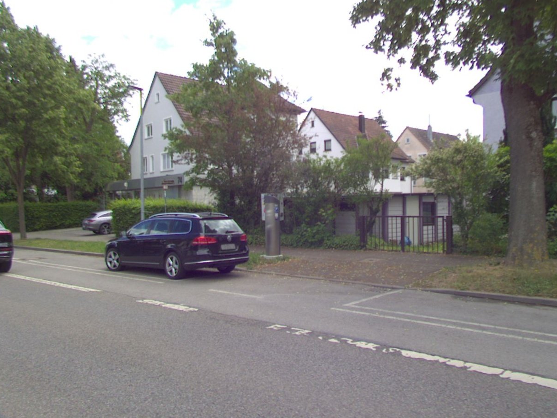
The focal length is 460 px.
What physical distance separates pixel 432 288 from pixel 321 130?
1523 inches

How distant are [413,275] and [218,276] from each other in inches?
180

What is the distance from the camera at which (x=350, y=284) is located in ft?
32.0

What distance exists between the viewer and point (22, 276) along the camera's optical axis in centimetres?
1184

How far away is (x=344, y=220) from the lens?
60.8ft

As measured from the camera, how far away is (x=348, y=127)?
48.5 metres

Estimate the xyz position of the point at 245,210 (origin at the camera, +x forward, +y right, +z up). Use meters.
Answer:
(20.19, -1.43, -0.08)

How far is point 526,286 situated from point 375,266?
13.7 feet

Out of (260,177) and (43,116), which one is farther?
(43,116)

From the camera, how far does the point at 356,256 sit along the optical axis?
1378cm

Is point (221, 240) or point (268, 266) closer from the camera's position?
point (221, 240)

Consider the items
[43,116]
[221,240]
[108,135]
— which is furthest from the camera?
[108,135]

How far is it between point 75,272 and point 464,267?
10.0m

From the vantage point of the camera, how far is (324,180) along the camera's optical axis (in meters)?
17.1

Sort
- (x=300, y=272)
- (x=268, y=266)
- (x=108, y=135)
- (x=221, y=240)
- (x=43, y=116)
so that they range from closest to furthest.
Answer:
(x=221, y=240) < (x=300, y=272) < (x=268, y=266) < (x=43, y=116) < (x=108, y=135)

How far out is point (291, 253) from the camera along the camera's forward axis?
598 inches

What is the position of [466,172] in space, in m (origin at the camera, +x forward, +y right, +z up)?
(12.48, 5.18, 0.98)

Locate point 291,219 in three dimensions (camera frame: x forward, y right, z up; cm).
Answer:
(1731, 52, -38)

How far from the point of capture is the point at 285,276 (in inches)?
433

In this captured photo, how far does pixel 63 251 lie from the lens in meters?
18.9

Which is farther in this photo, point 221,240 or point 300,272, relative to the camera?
point 300,272

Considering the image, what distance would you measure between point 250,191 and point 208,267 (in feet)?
26.1

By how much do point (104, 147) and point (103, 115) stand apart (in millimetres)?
2738
